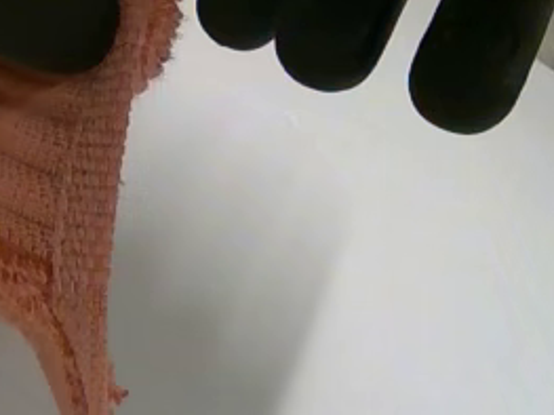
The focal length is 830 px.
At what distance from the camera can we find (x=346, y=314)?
10.07 inches

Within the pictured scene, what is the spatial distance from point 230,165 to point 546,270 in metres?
0.157

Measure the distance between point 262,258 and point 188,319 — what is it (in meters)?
0.042

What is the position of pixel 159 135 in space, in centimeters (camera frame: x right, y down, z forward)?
(-3.8, -2.3, 26.2)

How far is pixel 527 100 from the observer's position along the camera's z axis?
21.00 inches

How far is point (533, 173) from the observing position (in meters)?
0.439

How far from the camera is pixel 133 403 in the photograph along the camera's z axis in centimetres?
18.8

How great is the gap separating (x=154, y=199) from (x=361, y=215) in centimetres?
8.9

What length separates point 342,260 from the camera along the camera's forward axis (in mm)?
274

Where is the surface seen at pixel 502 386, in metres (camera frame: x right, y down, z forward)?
(0.071, 0.056, 0.279)

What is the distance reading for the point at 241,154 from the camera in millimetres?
283

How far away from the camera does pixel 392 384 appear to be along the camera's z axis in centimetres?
24.6

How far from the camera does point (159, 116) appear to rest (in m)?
0.269

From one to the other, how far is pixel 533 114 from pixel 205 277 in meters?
0.346

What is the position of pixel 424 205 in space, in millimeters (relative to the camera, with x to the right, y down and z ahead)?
(58, -2, 336)

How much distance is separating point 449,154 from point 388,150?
4.9cm

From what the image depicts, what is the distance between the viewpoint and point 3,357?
16.9 cm
